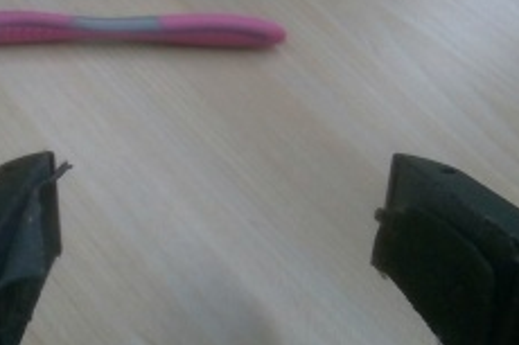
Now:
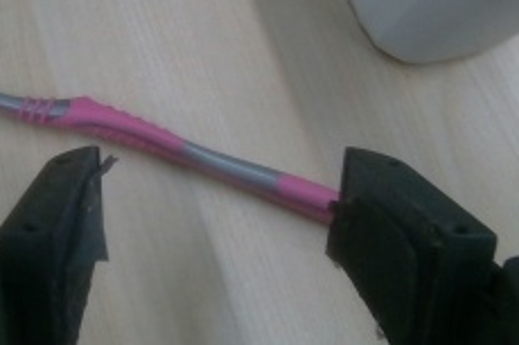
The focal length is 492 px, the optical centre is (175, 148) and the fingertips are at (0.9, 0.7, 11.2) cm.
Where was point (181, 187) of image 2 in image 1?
[85, 59]
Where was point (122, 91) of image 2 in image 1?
[9, 7]
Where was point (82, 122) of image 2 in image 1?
out of view
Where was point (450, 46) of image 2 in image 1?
out of view
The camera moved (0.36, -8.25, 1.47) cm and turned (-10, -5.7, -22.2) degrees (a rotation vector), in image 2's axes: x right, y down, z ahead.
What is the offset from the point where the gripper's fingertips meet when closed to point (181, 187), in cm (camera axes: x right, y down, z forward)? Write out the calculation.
Same point in image 1: (85, 59)
Lens distortion: small
Corrected for the turn = (85, 59) rotated by (10, 5.7, 22.2) degrees = (189, -50)
Disparity in y = -50 - 187 = -237 px
Pixels from centre = -50 - 148 = -198 px
Depth = (focal length * move down - pixels from centre * move ahead) / disparity = (492 * (-8.25) - (-198) * 1.47) / (-237) = (-4059 - (-291.06)) / (-237) = -3767.94 / (-237) = 15.9 cm
Right of the camera = (x - centre x) * depth / focal length = (181 - 175) * 15.9 / 492 = 0.2 cm
Down from the camera = (y - centre y) * depth / focal length = (187 - 148) * 15.9 / 492 = 1.3 cm
From the fingertips = (right, down, depth) - fingertips = (0.2, 1.3, 15.9) - (0.9, 0.7, 11.2) = (-0.7, 0.6, 4.7) cm
Would closing now pinch that exact spot? no
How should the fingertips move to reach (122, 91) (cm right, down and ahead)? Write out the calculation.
Same point in image 1: (9, 7)
Lens distortion: small
Corrected for the turn = (9, 7) rotated by (10, 5.7, 22.2) degrees = (135, -133)
Disparity in y = -133 - 91 = -224 px
Pixels from centre = -133 - 148 = -281 px
Depth = (focal length * move down - pixels from centre * move ahead) / disparity = (492 * (-8.25) - (-281) * 1.47) / (-224) = (-4059 - (-413.07)) / (-224) = -3645.93 / (-224) = 16.3 cm
Right of the camera = (x - centre x) * depth / focal length = (122 - 175) * 16.3 / 492 = -1.8 cm
Down from the camera = (y - centre y) * depth / focal length = (91 - 148) * 16.3 / 492 = -1.9 cm
From the fingertips = (right, down, depth) - fingertips = (-1.8, -1.9, 16.3) - (0.9, 0.7, 11.2) = (-2.7, -2.6, 5.1) cm
Would closing now pinch that exact spot? no
